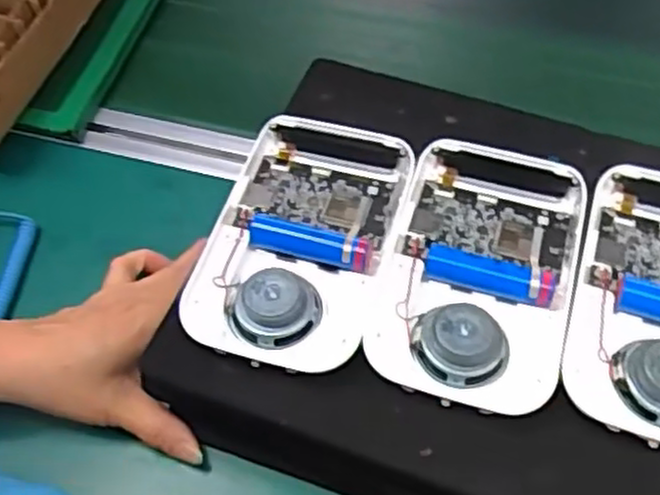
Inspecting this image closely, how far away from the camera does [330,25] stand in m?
0.623

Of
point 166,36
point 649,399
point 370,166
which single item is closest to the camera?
point 649,399

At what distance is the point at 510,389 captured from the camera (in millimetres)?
360

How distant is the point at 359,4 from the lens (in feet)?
2.074

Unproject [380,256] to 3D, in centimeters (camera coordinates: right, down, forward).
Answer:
(2.7, 0.5, 40.8)

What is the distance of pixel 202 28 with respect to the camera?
63.4cm

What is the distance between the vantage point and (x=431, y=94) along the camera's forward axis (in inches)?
19.17

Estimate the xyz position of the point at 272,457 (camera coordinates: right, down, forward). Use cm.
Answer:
(-3.3, 12.2, 43.7)

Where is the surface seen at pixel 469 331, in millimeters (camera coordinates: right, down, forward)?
(67, 40, 362)

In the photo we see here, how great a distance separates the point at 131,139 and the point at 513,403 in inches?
14.12

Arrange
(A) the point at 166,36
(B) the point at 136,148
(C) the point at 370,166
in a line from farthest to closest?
1. (A) the point at 166,36
2. (B) the point at 136,148
3. (C) the point at 370,166

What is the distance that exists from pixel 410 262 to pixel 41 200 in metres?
0.286

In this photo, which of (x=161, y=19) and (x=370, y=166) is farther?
(x=161, y=19)

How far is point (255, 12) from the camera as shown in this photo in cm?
64.0

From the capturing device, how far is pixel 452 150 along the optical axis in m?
0.437

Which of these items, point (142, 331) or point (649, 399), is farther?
point (142, 331)

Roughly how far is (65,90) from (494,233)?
350mm

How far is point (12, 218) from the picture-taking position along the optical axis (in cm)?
53.1

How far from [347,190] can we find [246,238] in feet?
0.217

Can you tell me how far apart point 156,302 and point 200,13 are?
0.973 feet

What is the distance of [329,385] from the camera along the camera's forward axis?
0.375m

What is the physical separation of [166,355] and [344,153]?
0.157 metres
